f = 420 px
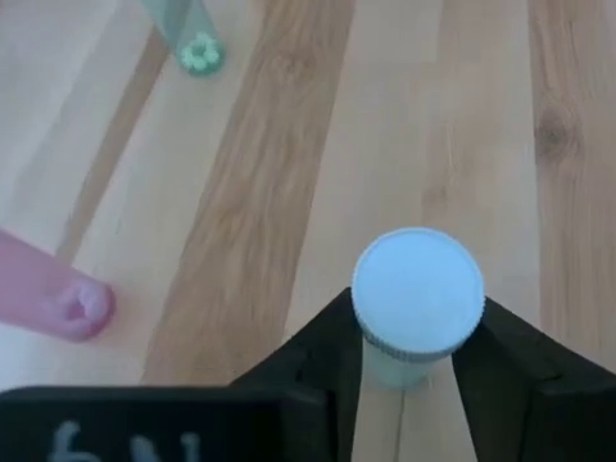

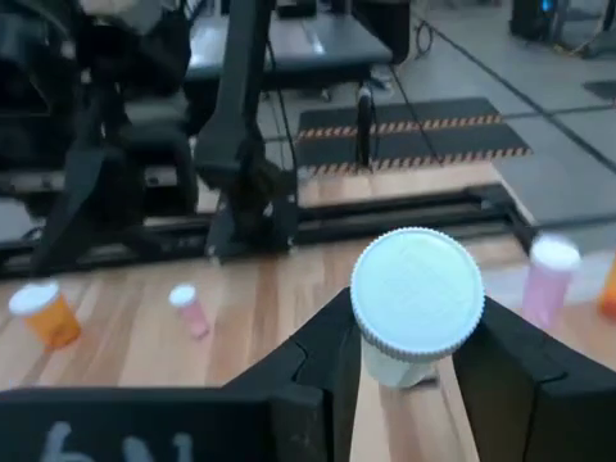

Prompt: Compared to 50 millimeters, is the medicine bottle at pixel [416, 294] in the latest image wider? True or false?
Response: false

